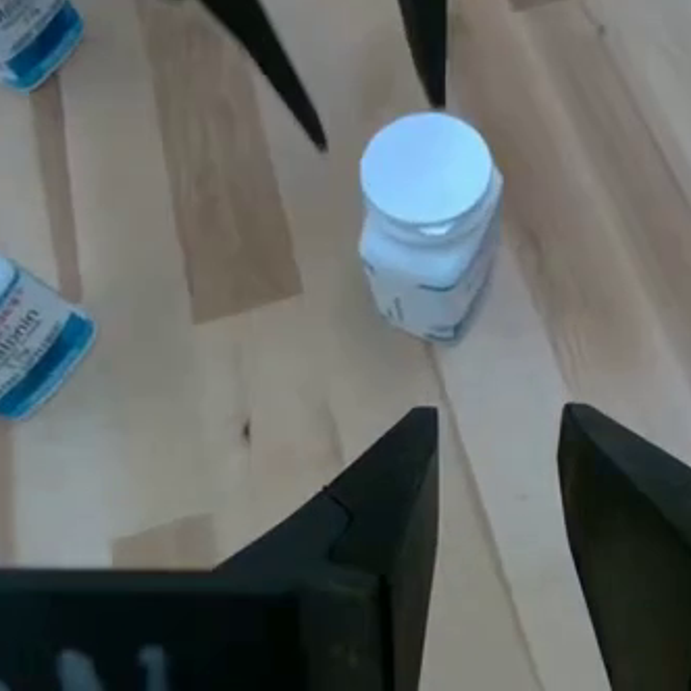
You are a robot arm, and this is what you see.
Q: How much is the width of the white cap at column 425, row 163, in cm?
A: Somewhere near 3.9 cm.
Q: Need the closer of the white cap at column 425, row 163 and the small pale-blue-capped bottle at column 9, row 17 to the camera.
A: The white cap is the nearer one.
